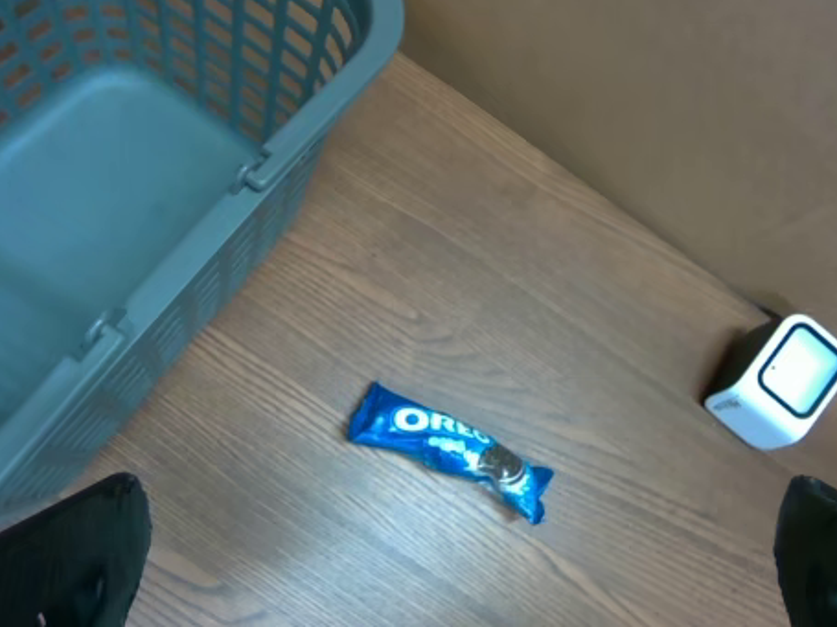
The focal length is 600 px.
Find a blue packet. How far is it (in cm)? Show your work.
Position in the image: (398, 425)
Opposite edges: (357, 408), (541, 492)
Span in the image = sqrt((541 - 357)**2 + (492 - 408)**2) = 202 px
True span ~ 17.8 cm
Distance = focal length * true span / span in the image = 600 * 17.8 / 202 = 52.9 cm
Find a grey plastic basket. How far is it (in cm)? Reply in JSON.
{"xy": [107, 103], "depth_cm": 54.7}
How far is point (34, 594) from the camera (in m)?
0.073
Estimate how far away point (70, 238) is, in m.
0.506
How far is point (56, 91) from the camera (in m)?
0.522
